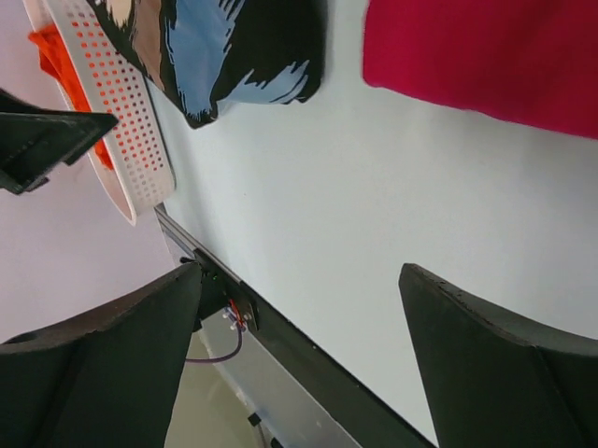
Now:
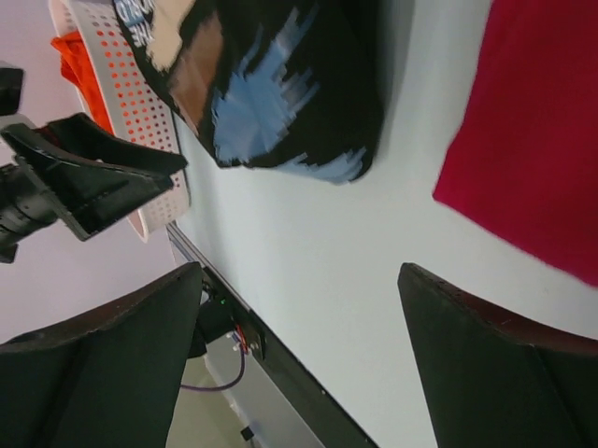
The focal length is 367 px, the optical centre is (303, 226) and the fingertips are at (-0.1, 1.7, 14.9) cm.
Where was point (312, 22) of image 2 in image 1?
out of view
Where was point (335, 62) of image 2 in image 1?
out of view
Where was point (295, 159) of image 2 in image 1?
[245, 78]
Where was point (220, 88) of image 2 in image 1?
[169, 16]
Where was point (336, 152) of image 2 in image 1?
[282, 65]
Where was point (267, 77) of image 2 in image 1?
out of view
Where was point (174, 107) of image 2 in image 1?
[141, 67]
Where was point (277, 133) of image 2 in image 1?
[223, 50]
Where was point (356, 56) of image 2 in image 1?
out of view
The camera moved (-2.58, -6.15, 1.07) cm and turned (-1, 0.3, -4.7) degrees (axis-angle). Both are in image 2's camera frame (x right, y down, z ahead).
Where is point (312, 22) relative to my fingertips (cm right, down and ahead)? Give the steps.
Match in image 1: out of view, so can't triangulate
Estimated depth ≈ 16.0 cm
Right of the camera = (x - centre x) · depth / focal length = (312 - 303) · 16.0 / 367 = 0.4 cm
Down from the camera = (y - centre y) · depth / focal length = (22 - 226) · 16.0 / 367 = -8.9 cm
Offset = (right, down, depth) - fingertips = (0.4, -8.9, 16.0) - (-0.1, 1.7, 14.9) = (0.5, -10.6, 1.1) cm
Would the fingertips close on that exact spot? no
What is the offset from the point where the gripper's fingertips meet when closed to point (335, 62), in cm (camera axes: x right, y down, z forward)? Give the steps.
Match in image 1: out of view, so can't triangulate
Estimated depth ≈ 17.4 cm
Right of the camera = (x - centre x) · depth / focal length = (335 - 303) · 17.4 / 367 = 1.5 cm
Down from the camera = (y - centre y) · depth / focal length = (62 - 226) · 17.4 / 367 = -7.8 cm
Offset = (right, down, depth) - fingertips = (1.5, -7.8, 17.4) - (-0.1, 1.7, 14.9) = (1.6, -9.5, 2.5) cm
Would the fingertips close on that exact spot? no
